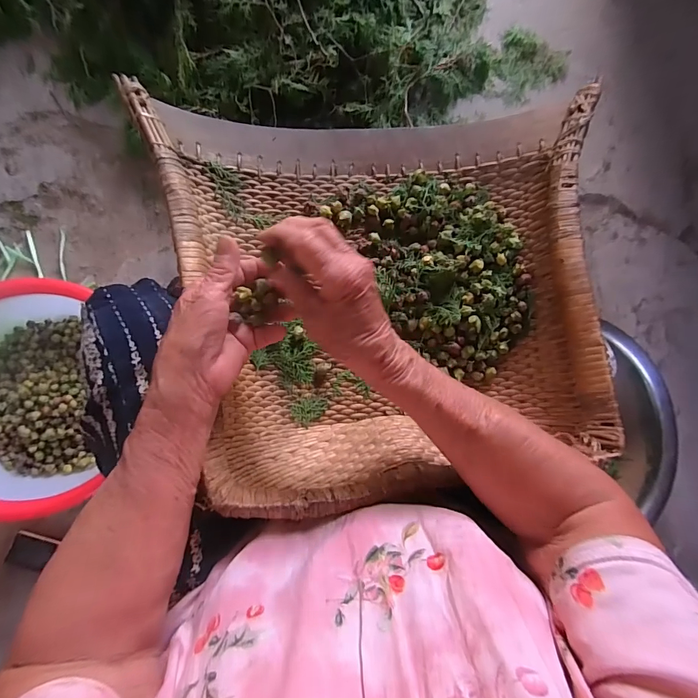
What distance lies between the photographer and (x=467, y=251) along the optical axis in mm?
440

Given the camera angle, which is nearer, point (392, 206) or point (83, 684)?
point (83, 684)

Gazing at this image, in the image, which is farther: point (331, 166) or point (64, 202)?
point (64, 202)

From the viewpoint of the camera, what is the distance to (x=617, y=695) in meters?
0.199

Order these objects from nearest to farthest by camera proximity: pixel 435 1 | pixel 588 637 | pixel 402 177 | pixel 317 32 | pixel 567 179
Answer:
pixel 588 637
pixel 567 179
pixel 402 177
pixel 317 32
pixel 435 1

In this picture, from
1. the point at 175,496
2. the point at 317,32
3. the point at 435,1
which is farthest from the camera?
the point at 435,1

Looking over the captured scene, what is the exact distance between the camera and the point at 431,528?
0.300m

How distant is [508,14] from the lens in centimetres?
89.0

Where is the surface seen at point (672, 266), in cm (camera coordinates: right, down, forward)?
(80.2, -20.9, 94.2)

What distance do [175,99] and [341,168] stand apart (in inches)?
18.50

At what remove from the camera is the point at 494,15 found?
87.7 centimetres

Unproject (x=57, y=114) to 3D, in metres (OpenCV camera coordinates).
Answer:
(-0.584, -0.469, 0.690)

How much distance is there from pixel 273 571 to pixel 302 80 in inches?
31.67

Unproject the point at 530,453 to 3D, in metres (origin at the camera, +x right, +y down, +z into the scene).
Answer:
(0.130, 0.074, 0.276)

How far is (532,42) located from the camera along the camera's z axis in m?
0.877

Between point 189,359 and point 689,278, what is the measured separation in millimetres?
1188

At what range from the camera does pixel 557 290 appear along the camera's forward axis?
1.309 feet

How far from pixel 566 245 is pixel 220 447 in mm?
399

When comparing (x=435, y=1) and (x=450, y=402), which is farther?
(x=435, y=1)

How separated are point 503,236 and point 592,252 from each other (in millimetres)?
589

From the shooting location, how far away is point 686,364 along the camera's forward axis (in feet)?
3.174

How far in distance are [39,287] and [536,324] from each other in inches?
31.47

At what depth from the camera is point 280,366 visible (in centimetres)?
43.0
